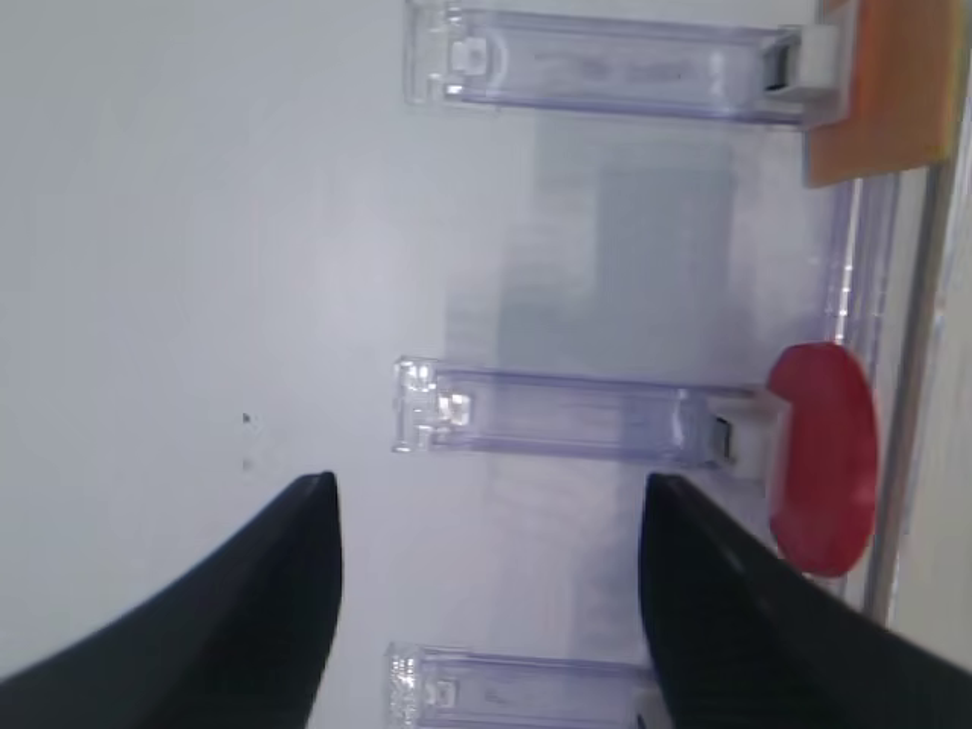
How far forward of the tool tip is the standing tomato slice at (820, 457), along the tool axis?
10.7 cm
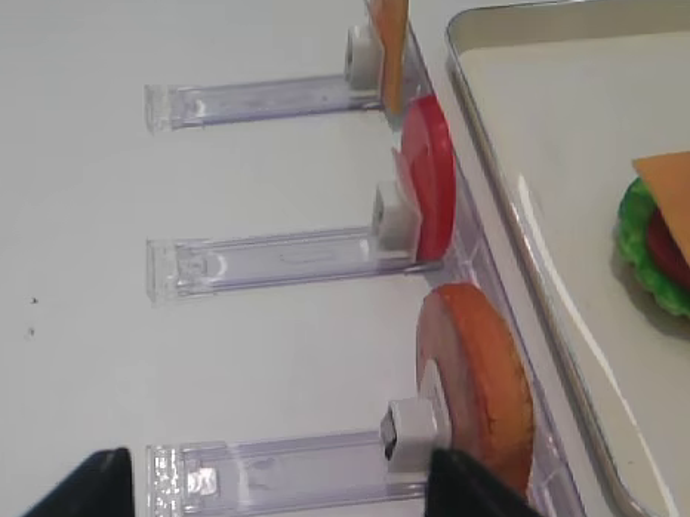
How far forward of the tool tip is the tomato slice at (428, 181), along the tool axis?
24.7 cm
